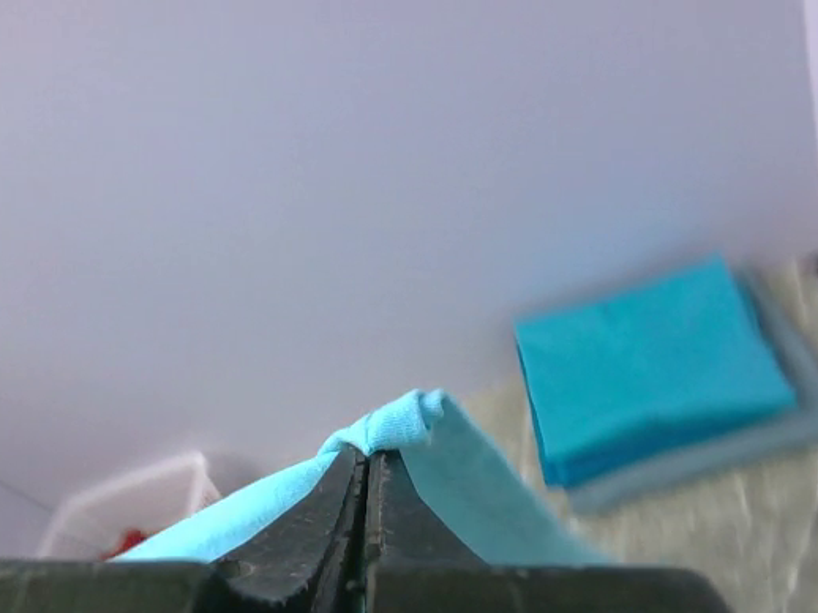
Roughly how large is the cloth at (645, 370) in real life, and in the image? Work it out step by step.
True size ≈ 22.7 cm
Endpoints: (531, 409), (758, 333)
Apparent size = √((758 - 531)² + (409 - 333)²) = 239 px
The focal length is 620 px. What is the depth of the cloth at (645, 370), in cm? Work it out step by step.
Distance = focal length · true size / apparent size = 620 · 22.7 / 239 = 58.9 cm
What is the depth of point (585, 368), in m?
0.65
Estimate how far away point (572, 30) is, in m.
0.54
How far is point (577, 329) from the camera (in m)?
0.69
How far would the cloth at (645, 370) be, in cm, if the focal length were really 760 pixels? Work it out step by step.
Distance = focal length · true size / apparent size = 760 · 22.7 / 239 = 72.2 cm
